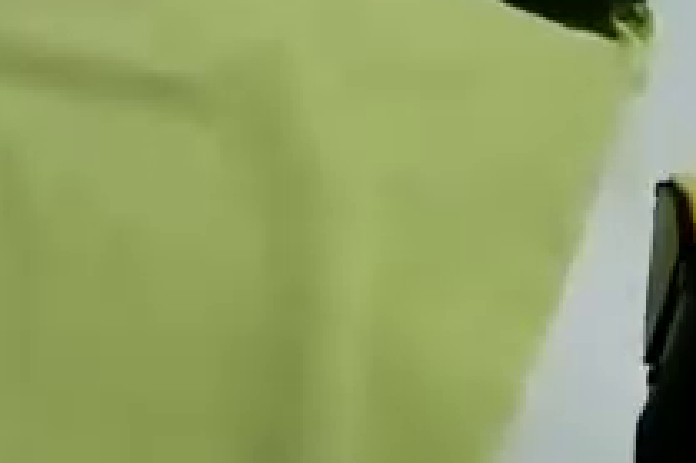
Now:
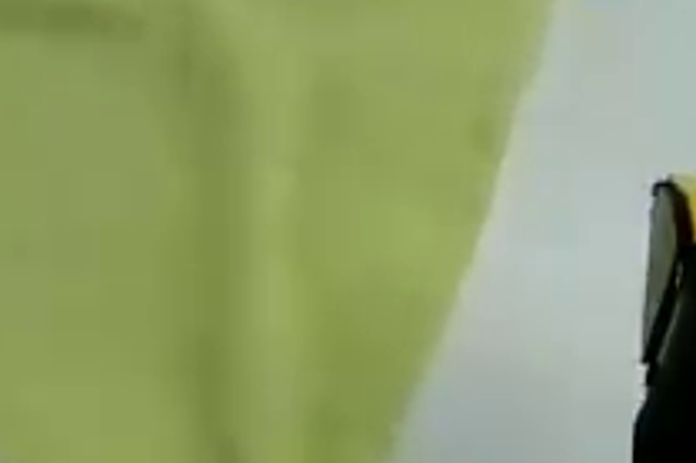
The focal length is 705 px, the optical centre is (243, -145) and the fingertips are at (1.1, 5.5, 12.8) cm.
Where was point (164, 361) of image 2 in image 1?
[224, 447]
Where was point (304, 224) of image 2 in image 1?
[374, 316]
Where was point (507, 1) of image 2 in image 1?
[584, 102]
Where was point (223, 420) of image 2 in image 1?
out of view
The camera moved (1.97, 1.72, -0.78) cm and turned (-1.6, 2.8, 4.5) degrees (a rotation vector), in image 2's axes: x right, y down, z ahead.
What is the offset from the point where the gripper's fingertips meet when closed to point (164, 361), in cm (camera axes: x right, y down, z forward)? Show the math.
Match in image 1: (224, 447)
Lens distortion: too large to triangulate
Depth: about 14.3 cm
Right of the camera: about -2.0 cm
Down from the camera: about 12.7 cm
From the fingertips = (right, down, depth) - fingertips = (-2.0, 12.7, 14.3) - (1.1, 5.5, 12.8) = (-3.1, 7.2, 1.5) cm
Between the fingers? no
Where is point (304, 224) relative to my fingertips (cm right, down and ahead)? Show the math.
Match in image 1: (374, 316)
Lens distortion: too large to triangulate
Depth: about 17.0 cm
Right of the camera: about 1.6 cm
Down from the camera: about 9.9 cm
From the fingertips = (right, down, depth) - fingertips = (1.6, 9.9, 17.0) - (1.1, 5.5, 12.8) = (0.5, 4.4, 4.2) cm
Between the fingers? no
